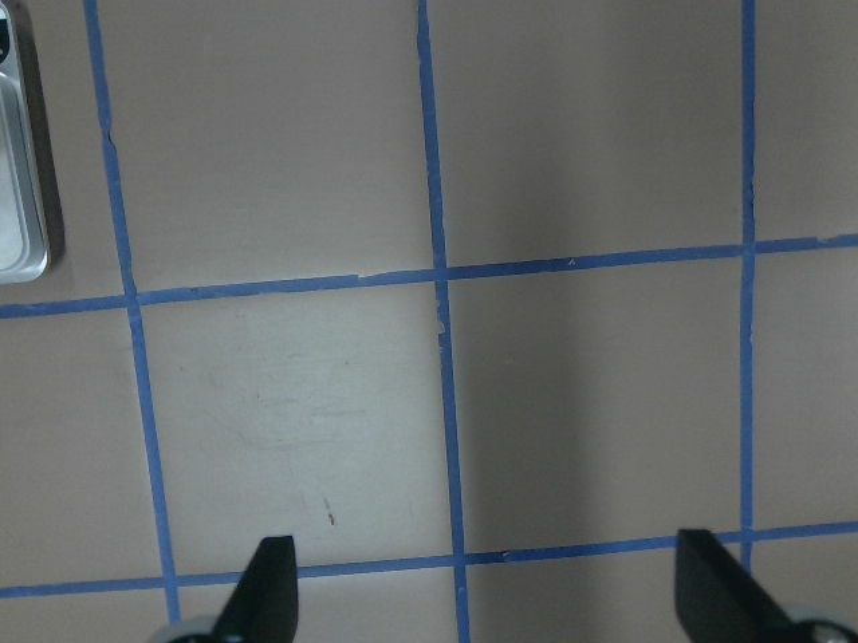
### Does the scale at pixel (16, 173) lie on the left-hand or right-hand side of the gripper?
left

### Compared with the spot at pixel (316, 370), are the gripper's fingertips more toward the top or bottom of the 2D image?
bottom

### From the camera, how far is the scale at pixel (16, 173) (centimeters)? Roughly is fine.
44

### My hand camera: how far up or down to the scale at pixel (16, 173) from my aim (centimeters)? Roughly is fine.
up: 13

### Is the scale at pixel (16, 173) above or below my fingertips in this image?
above

